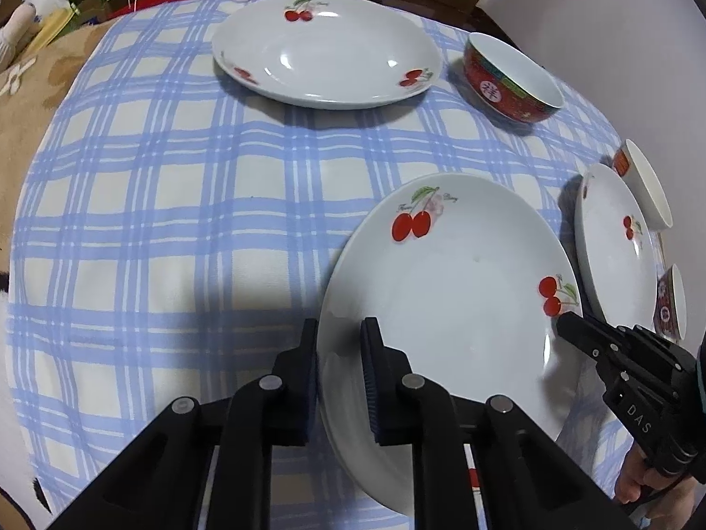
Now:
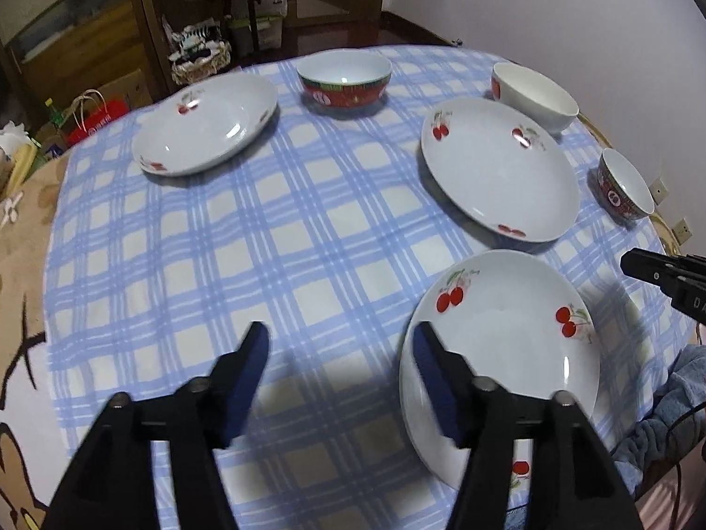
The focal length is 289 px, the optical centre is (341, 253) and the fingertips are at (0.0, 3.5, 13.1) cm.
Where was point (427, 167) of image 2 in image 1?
[572, 229]
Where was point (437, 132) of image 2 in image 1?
[583, 193]
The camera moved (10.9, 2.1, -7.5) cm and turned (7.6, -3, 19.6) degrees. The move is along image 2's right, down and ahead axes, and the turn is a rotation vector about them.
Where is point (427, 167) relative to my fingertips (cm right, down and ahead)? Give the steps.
Match in image 1: (572, 229)
Lens distortion: too large to triangulate
Estimated depth ≈ 26.8 cm
Right of the camera ≈ 8.4 cm
Down from the camera ≈ -8.5 cm
From the fingertips = (right, down, depth) - fingertips = (8.4, -8.5, 26.8) - (0.0, 3.5, 13.1) = (8.4, -12.0, 13.7) cm
Between the fingers? no
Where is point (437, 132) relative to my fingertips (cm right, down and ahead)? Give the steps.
Match in image 1: (583, 193)
Lens distortion: too large to triangulate
Estimated depth ≈ 27.4 cm
Right of the camera ≈ 10.0 cm
Down from the camera ≈ -12.7 cm
From the fingertips = (right, down, depth) - fingertips = (10.0, -12.7, 27.4) - (0.0, 3.5, 13.1) = (10.0, -16.2, 14.3) cm
Between the fingers? no
